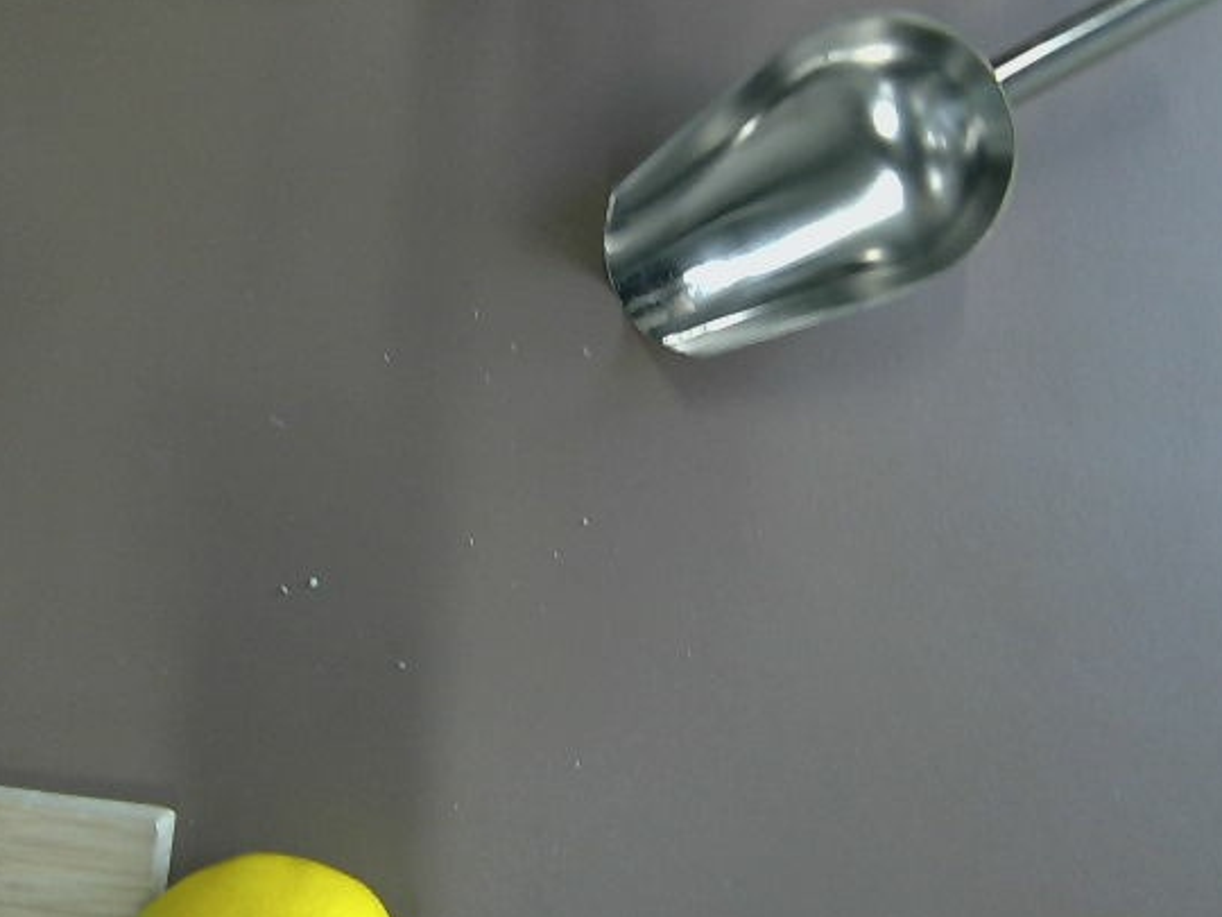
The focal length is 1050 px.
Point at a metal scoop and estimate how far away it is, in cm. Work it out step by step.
Position in the image: (849, 170)
Edges: (875, 17), (987, 229)
Size in pixels = √((987 - 875)² + (229 - 17)²) = 240 px
Physical size ≈ 8.5 cm
Distance = focal length × physical size / size in pixels = 1050 × 8.5 / 240 = 37.2 cm
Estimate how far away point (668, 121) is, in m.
0.408
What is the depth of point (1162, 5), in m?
0.360
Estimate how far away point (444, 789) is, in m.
0.381
